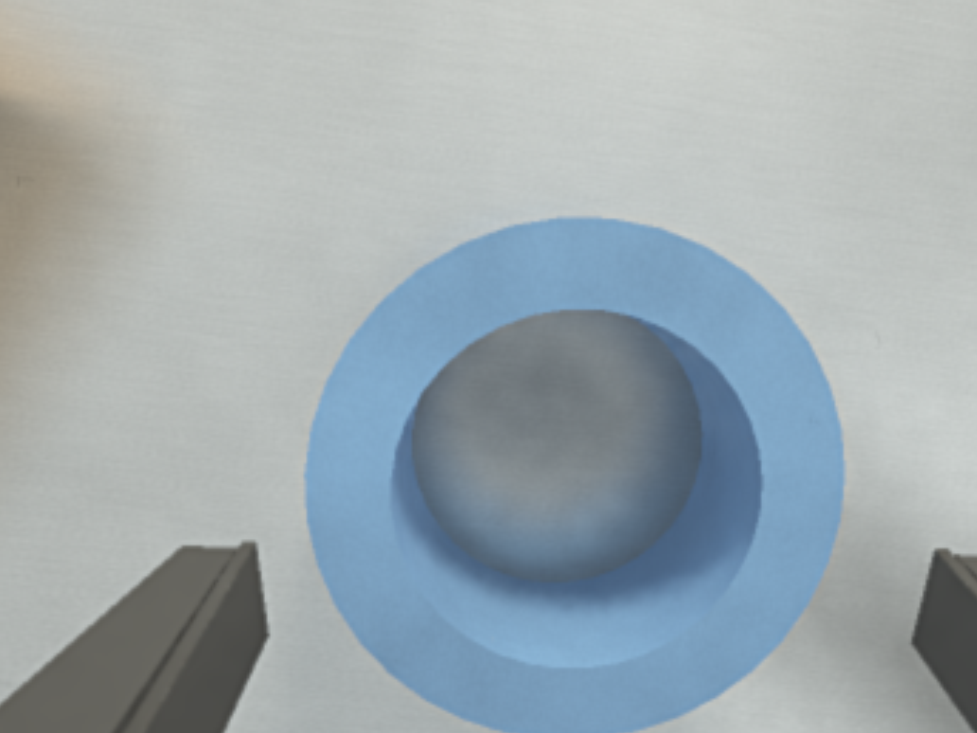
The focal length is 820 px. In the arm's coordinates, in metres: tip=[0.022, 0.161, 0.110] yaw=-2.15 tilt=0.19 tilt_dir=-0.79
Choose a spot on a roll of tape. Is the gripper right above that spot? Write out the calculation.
Roll of tape: pixel (640, 609)
Going straight down, the gripper lands at: (540, 429)
Error right in the image ~ 0.022 m
Error up in the image ~ -0.038 m
Image right, in the arm's axes = (cos(yaw), sin(yaw)) = (cos(-2.15), sin(-2.15)) = (-0.547, -0.837)
Image up, in the arm's axes = (-sin(yaw), cos(yaw)) = (0.837, -0.547)
Move = error right * image right + error up * image up = 0.022 * (-0.547, -0.837) + (-0.038) * (0.837, -0.547) = (-0.044, 0.002) m
Target = tip + move = (0.022, 0.161) + (-0.044, 0.002) = (-0.022, 0.163) m
Length of the move = sqrt((-0.044)**2 + 0.002**2) = 0.044 m
Lined up (within 0.02 m)? 0.044 >= 0.02, so no
